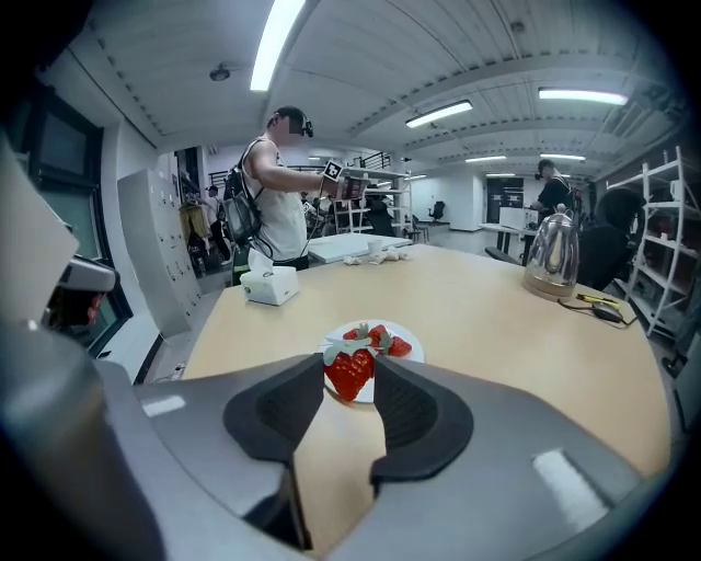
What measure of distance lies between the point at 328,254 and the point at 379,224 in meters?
1.453

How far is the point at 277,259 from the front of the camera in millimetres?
783

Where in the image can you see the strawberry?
(348,375)

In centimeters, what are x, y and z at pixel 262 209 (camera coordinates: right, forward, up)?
(-43.0, 70.5, 31.0)

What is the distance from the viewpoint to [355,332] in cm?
23.6

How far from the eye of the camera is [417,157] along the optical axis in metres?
4.228

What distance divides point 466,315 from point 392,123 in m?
3.888

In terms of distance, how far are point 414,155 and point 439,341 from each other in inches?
217.64

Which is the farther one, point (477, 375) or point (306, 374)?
point (477, 375)

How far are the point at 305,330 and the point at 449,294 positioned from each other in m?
0.336

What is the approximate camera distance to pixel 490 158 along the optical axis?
3.173 metres

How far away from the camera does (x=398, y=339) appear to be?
0.215 metres

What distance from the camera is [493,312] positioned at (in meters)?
0.272

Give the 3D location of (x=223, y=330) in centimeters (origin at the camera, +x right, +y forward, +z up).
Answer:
(-28.5, 30.4, -12.4)

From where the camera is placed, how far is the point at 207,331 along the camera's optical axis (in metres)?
0.298

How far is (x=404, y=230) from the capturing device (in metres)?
4.127

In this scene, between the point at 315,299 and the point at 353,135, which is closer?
the point at 315,299

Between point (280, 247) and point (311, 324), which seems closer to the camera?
point (311, 324)
